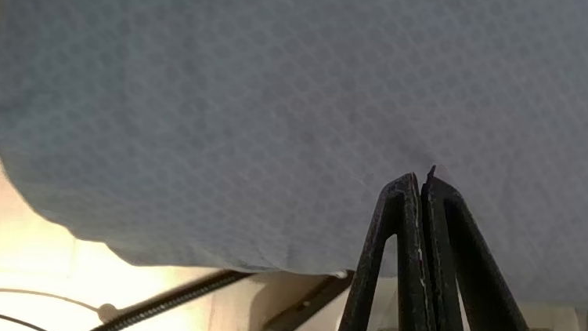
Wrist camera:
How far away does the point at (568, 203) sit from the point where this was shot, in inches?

9.8 inches.

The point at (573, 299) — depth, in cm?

29.0 centimetres.

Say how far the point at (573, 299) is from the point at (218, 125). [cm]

23.8 centimetres.

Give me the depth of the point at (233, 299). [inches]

31.0 inches.

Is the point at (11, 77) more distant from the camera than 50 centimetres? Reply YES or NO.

NO.

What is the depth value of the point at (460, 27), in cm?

22.1 centimetres.

